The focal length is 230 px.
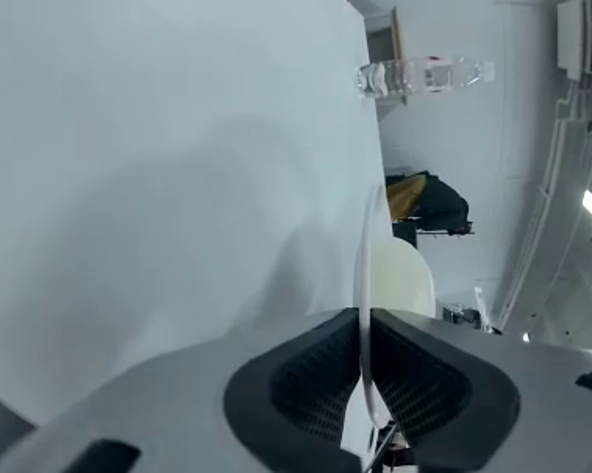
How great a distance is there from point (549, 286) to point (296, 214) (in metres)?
5.184

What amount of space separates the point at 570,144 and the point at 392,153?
250.5 centimetres

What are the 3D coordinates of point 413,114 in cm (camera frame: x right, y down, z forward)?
(152.9, -164.8, 262.5)

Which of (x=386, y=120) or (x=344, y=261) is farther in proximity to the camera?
(x=386, y=120)

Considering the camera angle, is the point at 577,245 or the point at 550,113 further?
the point at 577,245

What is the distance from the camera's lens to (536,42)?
1.266 meters

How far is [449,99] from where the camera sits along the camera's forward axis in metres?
2.274

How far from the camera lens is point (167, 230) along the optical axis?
0.093 metres

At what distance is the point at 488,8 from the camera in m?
1.356

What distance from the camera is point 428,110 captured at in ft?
8.160

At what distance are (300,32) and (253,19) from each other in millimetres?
66

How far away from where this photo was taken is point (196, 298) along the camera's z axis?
106 millimetres

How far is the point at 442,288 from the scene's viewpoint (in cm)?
426.0

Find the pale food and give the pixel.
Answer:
(402,280)

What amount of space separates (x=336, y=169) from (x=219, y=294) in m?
0.181

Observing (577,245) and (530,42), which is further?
(577,245)

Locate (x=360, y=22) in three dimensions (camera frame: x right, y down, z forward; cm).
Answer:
(9.2, -38.3, 30.8)

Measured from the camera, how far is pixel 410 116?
104.63 inches
